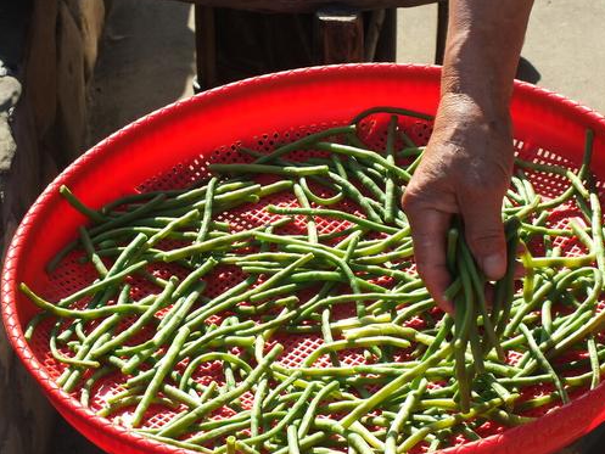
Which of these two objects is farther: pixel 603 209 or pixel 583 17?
pixel 583 17

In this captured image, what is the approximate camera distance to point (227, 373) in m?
1.81

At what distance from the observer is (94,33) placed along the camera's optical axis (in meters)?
4.18

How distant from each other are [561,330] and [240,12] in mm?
1678

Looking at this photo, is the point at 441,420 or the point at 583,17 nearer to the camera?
the point at 441,420

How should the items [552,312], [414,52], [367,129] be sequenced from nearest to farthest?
[552,312]
[367,129]
[414,52]

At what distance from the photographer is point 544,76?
408 centimetres

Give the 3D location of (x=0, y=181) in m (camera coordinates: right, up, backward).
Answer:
(-0.65, 0.10, -2.54)

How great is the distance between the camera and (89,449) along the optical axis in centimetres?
283

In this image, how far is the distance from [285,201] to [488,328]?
679 millimetres

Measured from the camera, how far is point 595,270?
1.88m

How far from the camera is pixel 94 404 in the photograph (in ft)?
5.87

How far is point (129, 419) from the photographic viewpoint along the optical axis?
5.75 feet

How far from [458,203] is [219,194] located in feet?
2.30

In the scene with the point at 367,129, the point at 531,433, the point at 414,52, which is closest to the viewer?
the point at 531,433

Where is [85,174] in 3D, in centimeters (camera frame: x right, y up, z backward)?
(-39, 9, -210)

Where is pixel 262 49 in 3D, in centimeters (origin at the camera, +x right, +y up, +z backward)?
(-11, 49, -319)

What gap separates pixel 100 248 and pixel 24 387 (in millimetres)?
676

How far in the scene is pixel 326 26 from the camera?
2562 mm

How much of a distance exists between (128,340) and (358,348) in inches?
14.6

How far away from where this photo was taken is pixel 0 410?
2336 mm

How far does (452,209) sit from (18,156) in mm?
1491

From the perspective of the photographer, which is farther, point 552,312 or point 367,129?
point 367,129
